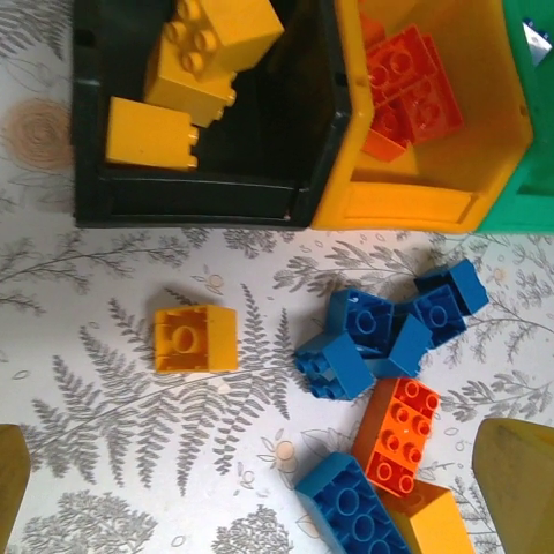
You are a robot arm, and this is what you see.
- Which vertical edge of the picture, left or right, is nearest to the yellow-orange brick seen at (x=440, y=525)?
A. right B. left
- A
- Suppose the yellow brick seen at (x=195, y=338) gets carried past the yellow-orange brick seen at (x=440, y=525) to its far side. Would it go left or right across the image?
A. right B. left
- A
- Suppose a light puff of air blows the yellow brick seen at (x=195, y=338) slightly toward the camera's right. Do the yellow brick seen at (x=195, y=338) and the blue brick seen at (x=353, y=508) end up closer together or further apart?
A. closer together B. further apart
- A
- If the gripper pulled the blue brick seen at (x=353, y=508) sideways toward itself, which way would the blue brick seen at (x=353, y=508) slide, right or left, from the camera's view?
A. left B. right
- A
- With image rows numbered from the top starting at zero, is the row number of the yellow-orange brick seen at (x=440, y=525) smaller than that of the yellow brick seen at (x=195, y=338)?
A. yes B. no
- B
